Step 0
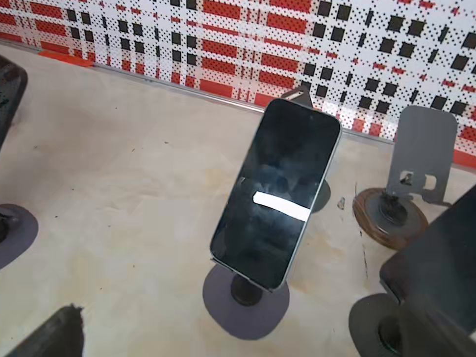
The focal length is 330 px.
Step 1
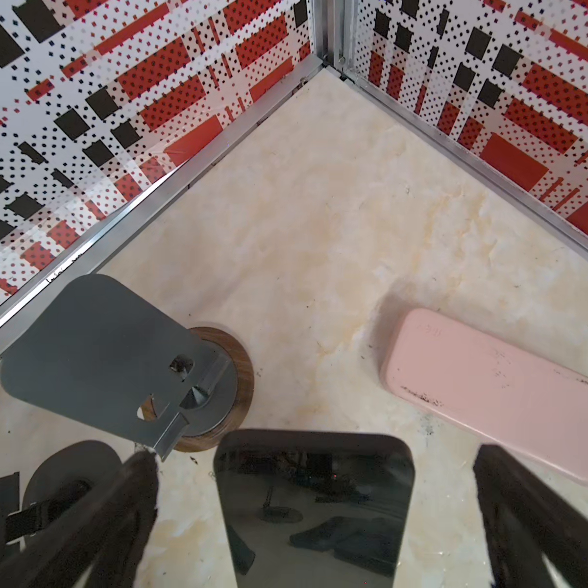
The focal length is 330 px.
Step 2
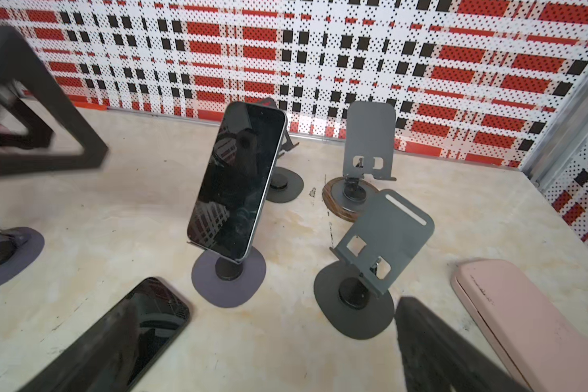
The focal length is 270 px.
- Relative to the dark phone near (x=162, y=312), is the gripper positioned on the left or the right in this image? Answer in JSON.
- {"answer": "right"}
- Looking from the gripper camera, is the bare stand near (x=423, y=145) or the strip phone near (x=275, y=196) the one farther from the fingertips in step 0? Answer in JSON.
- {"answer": "bare stand"}
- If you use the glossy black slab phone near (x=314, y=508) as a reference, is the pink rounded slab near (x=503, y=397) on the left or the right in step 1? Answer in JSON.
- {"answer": "right"}
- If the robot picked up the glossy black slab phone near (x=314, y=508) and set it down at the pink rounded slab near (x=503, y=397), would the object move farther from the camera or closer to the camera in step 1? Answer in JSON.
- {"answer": "farther"}
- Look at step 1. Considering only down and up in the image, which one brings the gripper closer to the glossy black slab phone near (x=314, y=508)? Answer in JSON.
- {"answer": "down"}
